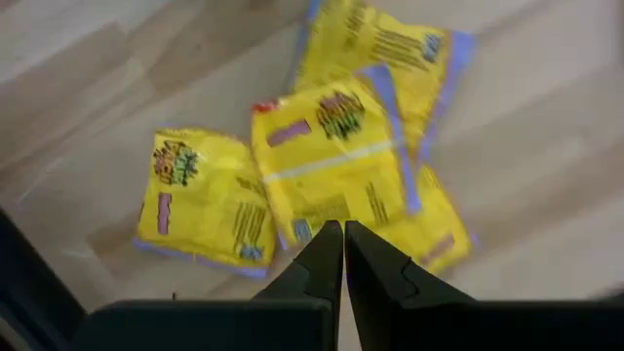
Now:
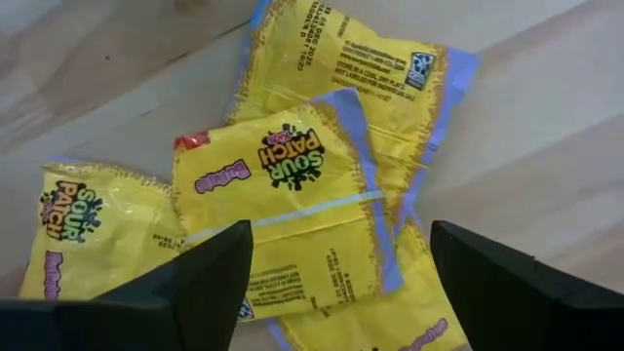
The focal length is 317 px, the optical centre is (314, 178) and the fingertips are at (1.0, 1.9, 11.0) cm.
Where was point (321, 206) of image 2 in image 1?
[362, 151]
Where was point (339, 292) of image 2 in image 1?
[376, 214]
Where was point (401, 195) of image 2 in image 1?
[419, 141]
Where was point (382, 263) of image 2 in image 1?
[407, 192]
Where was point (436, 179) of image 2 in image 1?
[445, 129]
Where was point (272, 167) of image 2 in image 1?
[326, 123]
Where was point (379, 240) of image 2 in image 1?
[405, 175]
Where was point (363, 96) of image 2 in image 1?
[392, 69]
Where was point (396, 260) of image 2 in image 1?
[416, 190]
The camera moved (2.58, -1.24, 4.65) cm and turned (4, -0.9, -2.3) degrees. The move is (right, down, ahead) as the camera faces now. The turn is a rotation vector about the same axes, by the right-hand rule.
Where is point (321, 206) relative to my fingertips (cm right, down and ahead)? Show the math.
In image 1: (362, 151)
Lens distortion: small
With the camera's turn undone = (362, 151) rotated by (-4, 0.9, 2.3) degrees = (368, 175)
Shift in x = 368 - 321 = 47 px
Pixels from centre = 368 - 314 = 54 px
Depth = (focal length × move right - pixels from centre × move ahead) / shift = (317 × 2.58 - 54 × 4.65) / 47 = (817.86 - 251.1) / 47 = 566.76 / 47 = 12.1 cm
Right of the camera = (x - centre x) × depth / focal length = (321 - 314) × 12.1 / 317 = 0.3 cm
Down from the camera = (y - centre y) × depth / focal length = (206 - 178) × 12.1 / 317 = 1.1 cm
Offset = (right, down, depth) - fingertips = (0.3, 1.1, 12.1) - (1.0, 1.9, 11.0) = (-0.7, -0.8, 1.1) cm
Between the fingers? maybe
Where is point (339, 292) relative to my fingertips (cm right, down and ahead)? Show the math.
In image 1: (376, 214)
Lens distortion: small
With the camera's turn undone = (376, 214) rotated by (-4, 0.9, 2.3) degrees = (380, 239)
Shift in y = 239 - 292 = -53 px
Pixels from centre = 239 - 178 = 61 px
Depth = (focal length × move down - pixels from centre × move ahead) / shift = (317 × (-1.24) - 61 × 4.65) / (-53) = (-393.08 - 283.65) / (-53) = -676.73 / (-53) = 12.8 cm
Right of the camera = (x - centre x) × depth / focal length = (339 - 314) × 12.8 / 317 = 1.0 cm
Down from the camera = (y - centre y) × depth / focal length = (292 - 178) × 12.8 / 317 = 4.6 cm
Offset = (right, down, depth) - fingertips = (1.0, 4.6, 12.8) - (1.0, 1.9, 11.0) = (0.0, 2.7, 1.8) cm
Between the fingers? no
